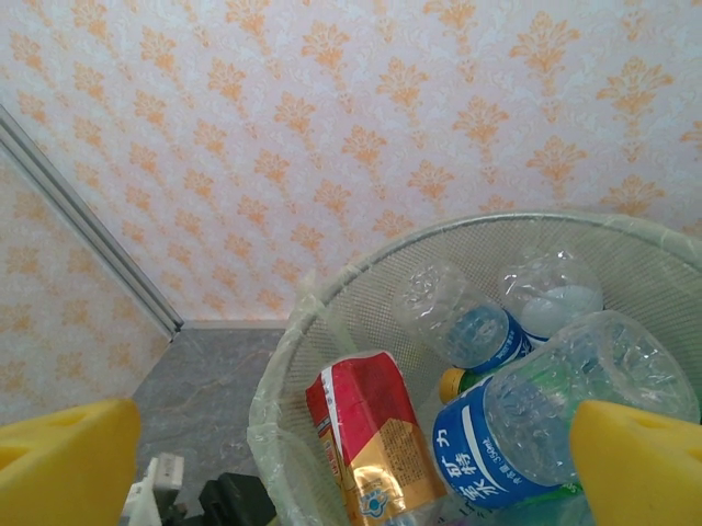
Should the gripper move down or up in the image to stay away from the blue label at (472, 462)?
Up.

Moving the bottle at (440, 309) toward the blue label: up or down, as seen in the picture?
Down.

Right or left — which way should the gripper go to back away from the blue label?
Left.

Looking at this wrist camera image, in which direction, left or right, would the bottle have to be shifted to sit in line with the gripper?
Left.

